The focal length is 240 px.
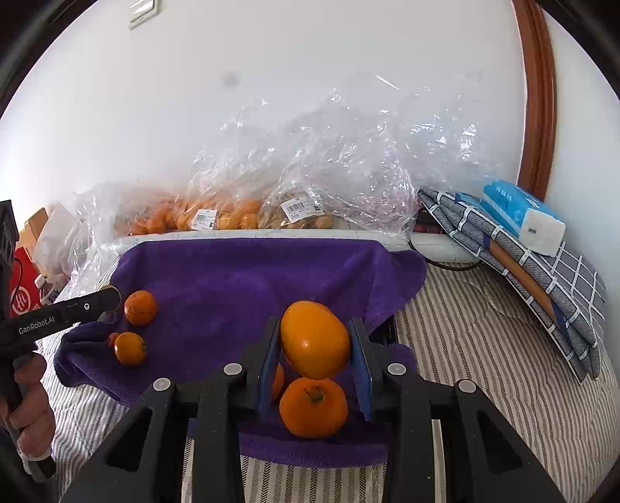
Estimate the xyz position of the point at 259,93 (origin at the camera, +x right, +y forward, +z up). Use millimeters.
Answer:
(-92, 317, 285)

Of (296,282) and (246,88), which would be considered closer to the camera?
(296,282)

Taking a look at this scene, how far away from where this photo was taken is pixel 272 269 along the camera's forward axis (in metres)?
0.265

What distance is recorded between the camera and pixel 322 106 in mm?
298

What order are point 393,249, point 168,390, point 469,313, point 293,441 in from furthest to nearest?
point 393,249 > point 469,313 > point 293,441 > point 168,390

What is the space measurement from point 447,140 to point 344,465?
0.856 ft

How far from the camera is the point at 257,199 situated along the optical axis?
0.361 metres

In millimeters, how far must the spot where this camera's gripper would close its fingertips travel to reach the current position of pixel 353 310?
88

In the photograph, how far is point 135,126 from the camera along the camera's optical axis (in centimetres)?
33.6

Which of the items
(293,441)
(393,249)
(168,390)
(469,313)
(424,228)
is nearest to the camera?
(168,390)

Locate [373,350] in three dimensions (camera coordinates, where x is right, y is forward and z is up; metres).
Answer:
(0.024, 0.089, -0.035)

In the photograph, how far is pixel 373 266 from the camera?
23.1 centimetres

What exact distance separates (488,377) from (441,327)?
0.228 feet

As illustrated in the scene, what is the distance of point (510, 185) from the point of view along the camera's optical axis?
0.268m

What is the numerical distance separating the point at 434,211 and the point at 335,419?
0.854 feet

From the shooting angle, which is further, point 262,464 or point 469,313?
point 469,313

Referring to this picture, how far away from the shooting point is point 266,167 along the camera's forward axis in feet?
1.173

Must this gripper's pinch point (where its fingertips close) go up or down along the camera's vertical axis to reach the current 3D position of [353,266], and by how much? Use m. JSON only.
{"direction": "up", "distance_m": 0.033}

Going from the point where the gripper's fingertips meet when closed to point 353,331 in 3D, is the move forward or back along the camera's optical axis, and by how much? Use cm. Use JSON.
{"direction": "back", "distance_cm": 2.5}

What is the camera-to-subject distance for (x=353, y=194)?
288 millimetres

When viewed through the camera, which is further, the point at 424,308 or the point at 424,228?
the point at 424,228

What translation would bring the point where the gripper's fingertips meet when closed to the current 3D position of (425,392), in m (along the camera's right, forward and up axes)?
(0.034, -0.067, -0.005)

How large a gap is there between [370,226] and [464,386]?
0.734ft

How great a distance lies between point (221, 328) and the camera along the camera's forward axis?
8.15 inches

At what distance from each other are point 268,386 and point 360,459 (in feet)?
0.260

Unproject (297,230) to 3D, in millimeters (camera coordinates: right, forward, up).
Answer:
(-20, 291, 40)

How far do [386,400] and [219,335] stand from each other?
0.175 meters
